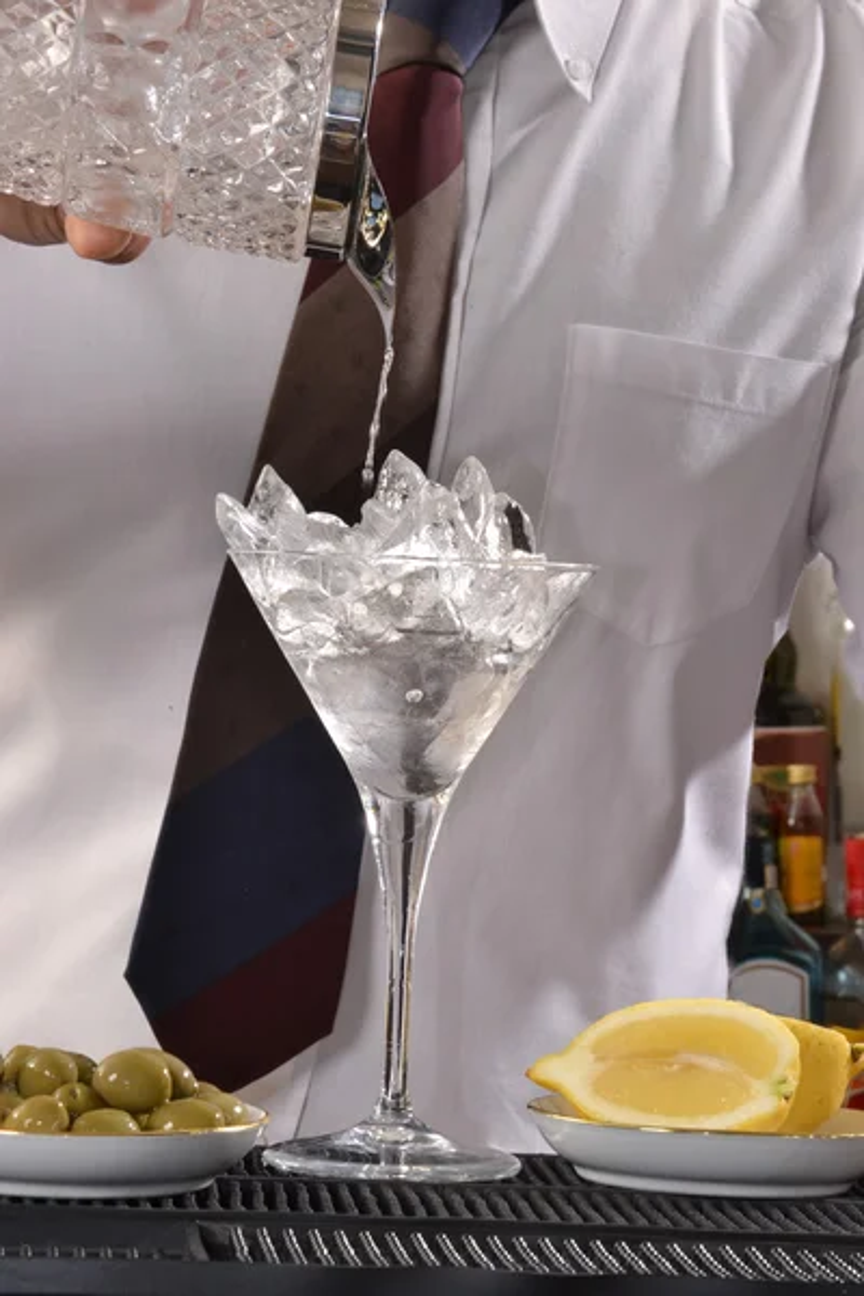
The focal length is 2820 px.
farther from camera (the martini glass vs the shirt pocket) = shirt pocket
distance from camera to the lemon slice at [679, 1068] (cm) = 75.9
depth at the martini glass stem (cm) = 81.3
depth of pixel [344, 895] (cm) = 110.8
